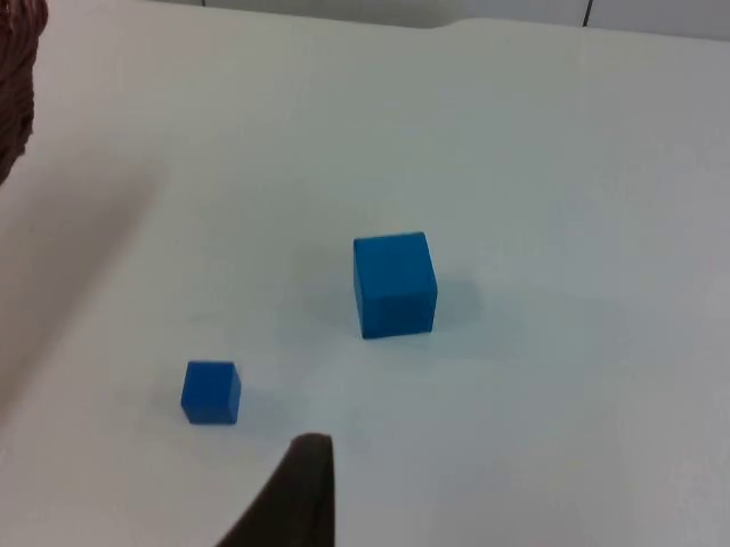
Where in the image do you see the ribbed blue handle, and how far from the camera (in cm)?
not in view
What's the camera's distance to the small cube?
roughly 41.9 centimeters
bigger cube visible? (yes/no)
yes
